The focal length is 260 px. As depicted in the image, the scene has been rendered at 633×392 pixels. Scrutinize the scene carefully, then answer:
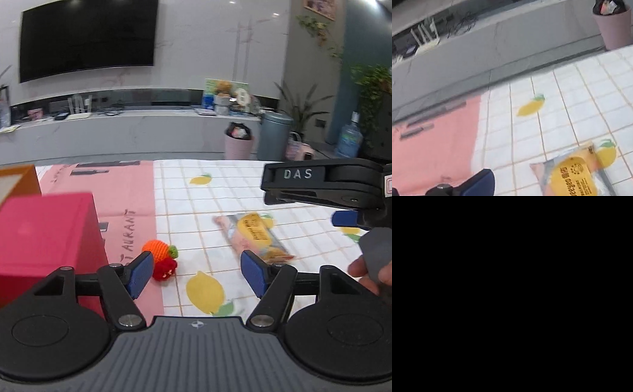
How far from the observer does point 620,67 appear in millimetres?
475

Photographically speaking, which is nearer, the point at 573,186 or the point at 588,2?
the point at 573,186

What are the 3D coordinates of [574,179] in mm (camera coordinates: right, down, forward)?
(69, 94, 282)

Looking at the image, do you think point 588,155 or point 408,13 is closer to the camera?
point 588,155

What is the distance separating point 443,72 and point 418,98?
0.30 metres

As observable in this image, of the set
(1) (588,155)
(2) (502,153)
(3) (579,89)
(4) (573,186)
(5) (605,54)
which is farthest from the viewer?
(5) (605,54)

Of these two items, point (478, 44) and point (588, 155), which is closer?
point (588, 155)

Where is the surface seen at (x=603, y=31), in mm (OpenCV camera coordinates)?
(499, -379, 1359)

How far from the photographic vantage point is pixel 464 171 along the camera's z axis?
397mm

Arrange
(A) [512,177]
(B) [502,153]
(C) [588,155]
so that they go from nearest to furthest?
(C) [588,155]
(A) [512,177]
(B) [502,153]

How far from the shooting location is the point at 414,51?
1824 mm

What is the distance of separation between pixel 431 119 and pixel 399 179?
17.1 cm

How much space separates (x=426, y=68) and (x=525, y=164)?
1.58 m

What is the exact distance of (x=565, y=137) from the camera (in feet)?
1.24

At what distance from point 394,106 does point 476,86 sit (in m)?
0.78

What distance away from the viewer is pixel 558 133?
39.1cm

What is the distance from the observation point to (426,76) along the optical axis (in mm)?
1805

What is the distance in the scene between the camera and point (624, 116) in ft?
1.19

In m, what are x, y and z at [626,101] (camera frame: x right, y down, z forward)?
(0.184, 0.005, 0.389)

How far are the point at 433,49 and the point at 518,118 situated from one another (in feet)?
4.64

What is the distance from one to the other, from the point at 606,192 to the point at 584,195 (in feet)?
0.08

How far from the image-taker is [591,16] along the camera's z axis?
5.281 ft

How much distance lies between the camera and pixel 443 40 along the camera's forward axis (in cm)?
175.9
